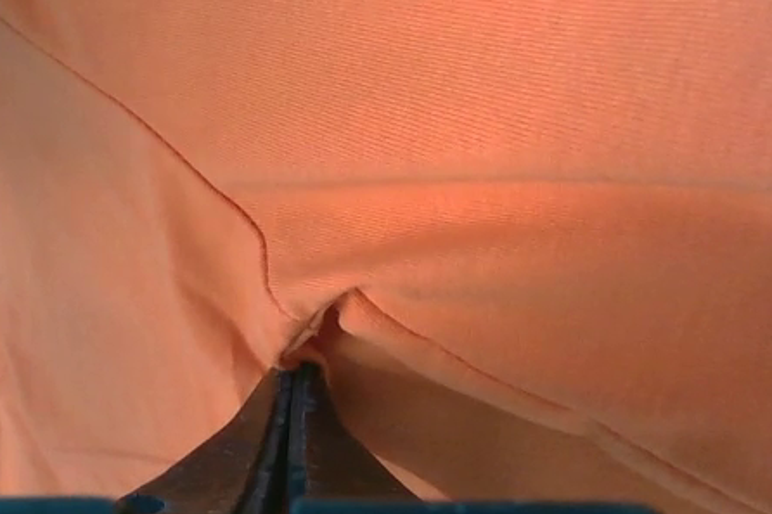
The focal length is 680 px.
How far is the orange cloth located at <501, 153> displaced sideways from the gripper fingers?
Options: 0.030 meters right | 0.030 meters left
0.030 meters right
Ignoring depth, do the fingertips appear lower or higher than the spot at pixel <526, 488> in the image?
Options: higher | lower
higher
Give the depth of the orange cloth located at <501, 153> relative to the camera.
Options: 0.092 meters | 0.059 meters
0.092 meters
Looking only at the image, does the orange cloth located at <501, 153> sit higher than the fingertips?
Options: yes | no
yes
